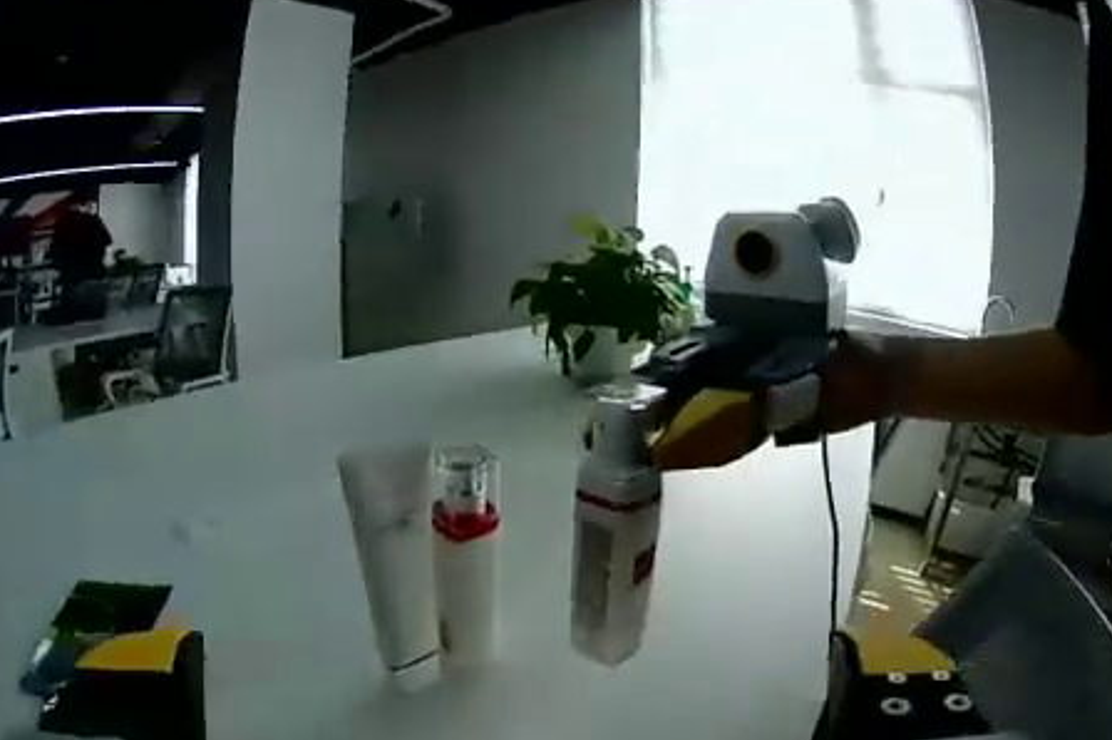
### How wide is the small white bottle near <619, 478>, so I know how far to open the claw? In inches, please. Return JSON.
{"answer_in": 1.3}

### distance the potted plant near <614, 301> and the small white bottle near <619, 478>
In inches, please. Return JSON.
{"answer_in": 35.5}

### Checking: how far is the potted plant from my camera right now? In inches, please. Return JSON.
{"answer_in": 41.2}

